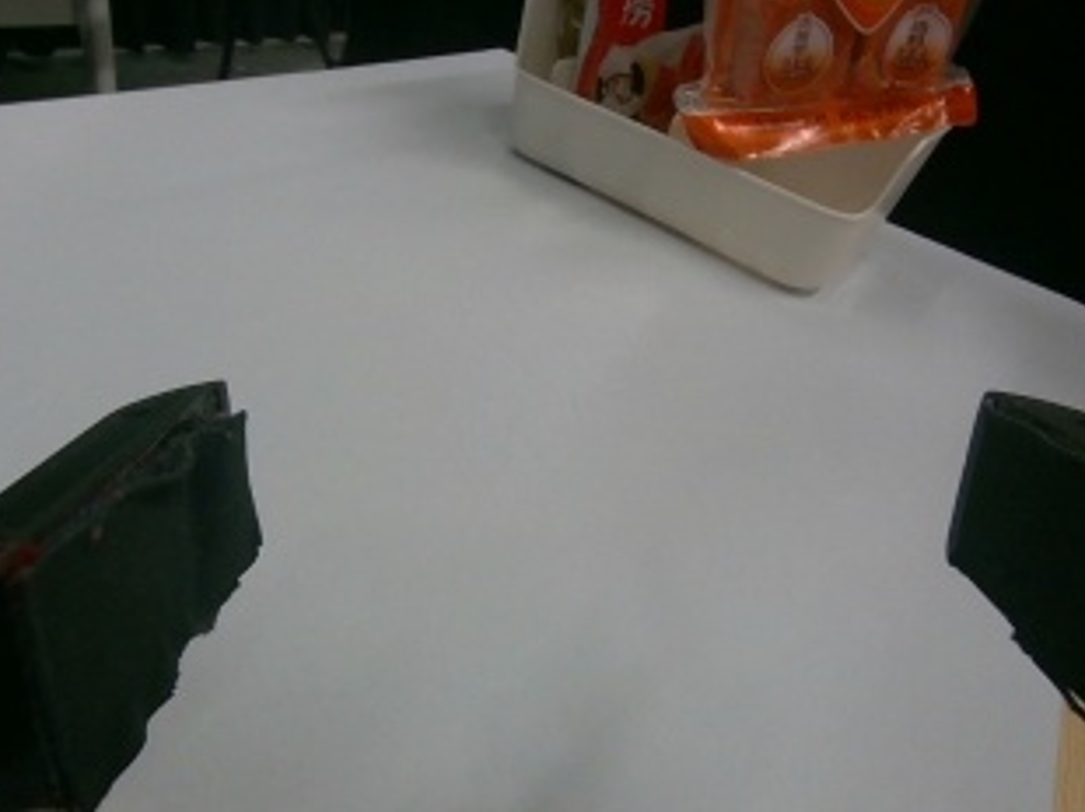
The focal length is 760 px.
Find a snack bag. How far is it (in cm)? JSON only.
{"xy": [831, 71], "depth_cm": 36.6}
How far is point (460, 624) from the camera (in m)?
0.20
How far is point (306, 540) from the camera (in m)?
0.21
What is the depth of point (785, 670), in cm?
21.2
